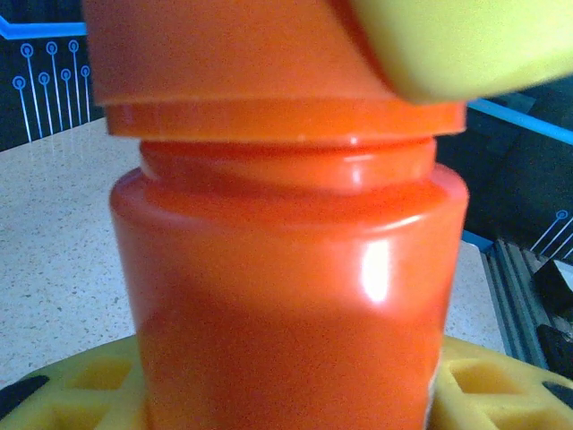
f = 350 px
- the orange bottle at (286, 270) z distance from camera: 4.4 centimeters
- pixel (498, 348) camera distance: 42.1 centimeters
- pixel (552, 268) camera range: 53.3 centimeters
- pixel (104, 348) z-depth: 7.2 centimeters
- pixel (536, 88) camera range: 52.6 centimeters
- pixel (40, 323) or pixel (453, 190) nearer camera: pixel (453, 190)
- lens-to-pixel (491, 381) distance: 6.4 centimeters
